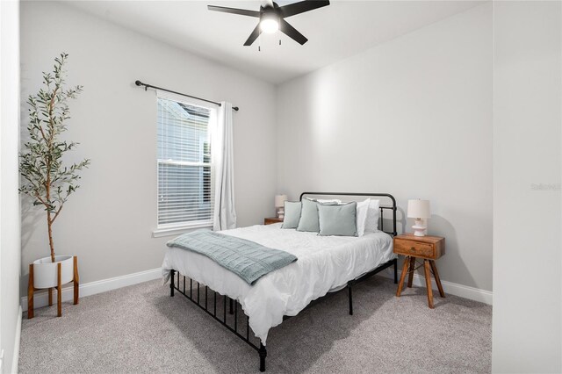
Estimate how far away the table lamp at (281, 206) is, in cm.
450.8
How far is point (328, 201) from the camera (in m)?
3.591
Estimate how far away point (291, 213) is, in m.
3.645
